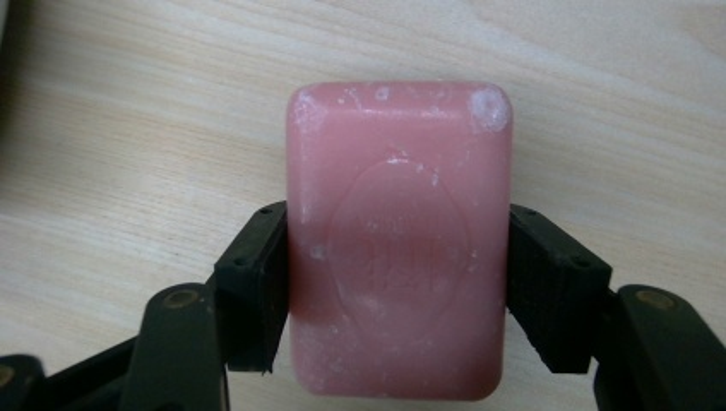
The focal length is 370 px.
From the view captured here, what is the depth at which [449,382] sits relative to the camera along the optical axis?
8.5 cm

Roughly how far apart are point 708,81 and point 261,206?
143 millimetres

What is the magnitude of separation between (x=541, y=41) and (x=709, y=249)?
0.267 ft

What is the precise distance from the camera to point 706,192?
4.38 inches

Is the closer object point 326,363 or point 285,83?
point 326,363

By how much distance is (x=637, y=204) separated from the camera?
114 mm

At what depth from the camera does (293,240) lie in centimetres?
8.5

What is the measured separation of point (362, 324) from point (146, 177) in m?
0.10

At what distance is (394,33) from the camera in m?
0.12

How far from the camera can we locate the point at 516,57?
0.11m

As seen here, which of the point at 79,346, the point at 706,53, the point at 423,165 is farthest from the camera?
the point at 79,346

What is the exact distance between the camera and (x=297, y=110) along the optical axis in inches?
3.19

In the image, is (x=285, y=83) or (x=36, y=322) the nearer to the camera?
(x=285, y=83)

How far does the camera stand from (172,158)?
0.438 ft

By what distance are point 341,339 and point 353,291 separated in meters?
0.01

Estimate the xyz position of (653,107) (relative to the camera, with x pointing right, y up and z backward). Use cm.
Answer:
(8.7, 2.9, -11.1)

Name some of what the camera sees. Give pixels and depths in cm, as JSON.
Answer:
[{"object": "pink soap bar", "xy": [398, 238], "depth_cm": 8.1}]

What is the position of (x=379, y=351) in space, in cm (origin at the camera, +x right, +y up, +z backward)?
(0.4, -3.4, -8.5)
